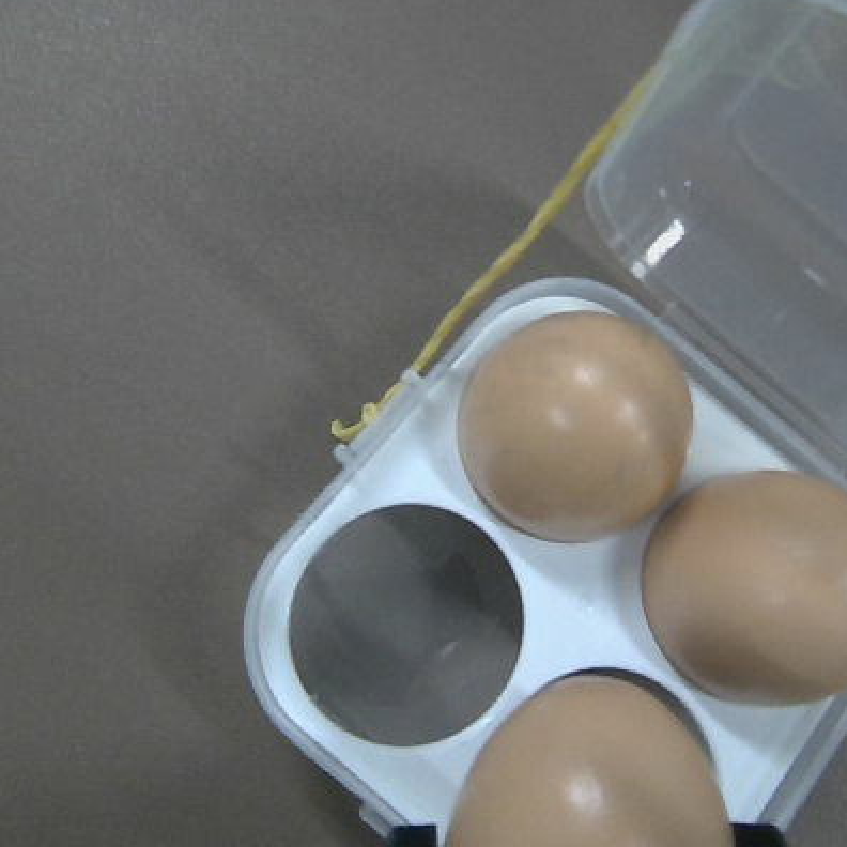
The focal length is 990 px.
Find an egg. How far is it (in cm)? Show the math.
Position in the image: (773, 578)
Edge pixels: (767, 700), (783, 474)
Size in pixels = sqrt((783 - 767)^2 + (700 - 474)^2) = 227 px
True size ≈ 3.9 cm
Depth = focal length * true size / size in pixels = 990 * 3.9 / 227 = 17.0 cm
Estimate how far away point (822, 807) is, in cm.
21.6
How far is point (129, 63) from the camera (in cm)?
22.9
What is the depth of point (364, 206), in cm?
23.1
